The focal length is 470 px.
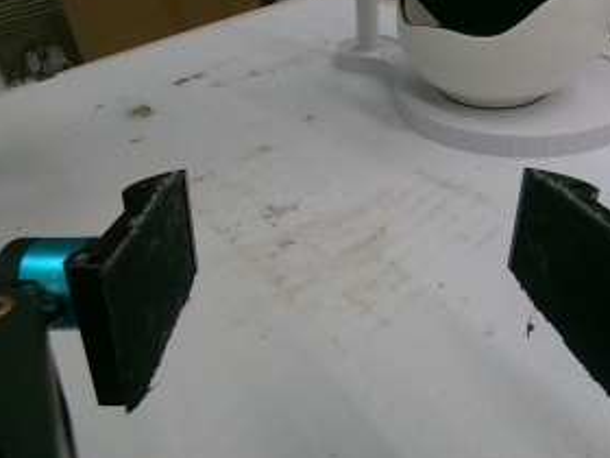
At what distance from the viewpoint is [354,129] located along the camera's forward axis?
1.115 feet

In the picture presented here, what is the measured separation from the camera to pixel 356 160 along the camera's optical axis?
308mm

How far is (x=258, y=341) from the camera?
0.205 m

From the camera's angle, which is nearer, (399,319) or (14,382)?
(14,382)

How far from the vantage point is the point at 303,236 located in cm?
25.5

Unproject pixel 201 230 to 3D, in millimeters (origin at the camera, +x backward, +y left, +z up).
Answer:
(-272, 59, -1)

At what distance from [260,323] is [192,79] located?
325 mm

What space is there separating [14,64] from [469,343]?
8.205 feet

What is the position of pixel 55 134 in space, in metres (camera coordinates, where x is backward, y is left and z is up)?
(-0.403, 0.211, 0.080)

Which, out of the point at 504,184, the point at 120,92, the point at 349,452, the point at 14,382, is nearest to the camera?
the point at 14,382

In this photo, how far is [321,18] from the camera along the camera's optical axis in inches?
22.38

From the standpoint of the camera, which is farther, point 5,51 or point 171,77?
point 5,51

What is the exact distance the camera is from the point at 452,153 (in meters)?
0.299

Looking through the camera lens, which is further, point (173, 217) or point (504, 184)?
point (504, 184)

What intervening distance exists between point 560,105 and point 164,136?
285mm

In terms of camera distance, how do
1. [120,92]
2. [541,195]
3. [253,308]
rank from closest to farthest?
[541,195], [253,308], [120,92]

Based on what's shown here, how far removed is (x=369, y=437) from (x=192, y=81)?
1.258ft

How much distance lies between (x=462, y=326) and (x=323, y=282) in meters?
0.067

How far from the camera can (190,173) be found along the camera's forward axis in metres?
0.323

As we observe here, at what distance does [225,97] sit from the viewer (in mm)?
417

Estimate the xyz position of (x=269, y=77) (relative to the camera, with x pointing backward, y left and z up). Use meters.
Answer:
(-0.441, 0.033, 0.141)

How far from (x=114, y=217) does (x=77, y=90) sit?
249mm

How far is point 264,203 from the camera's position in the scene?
28.4cm
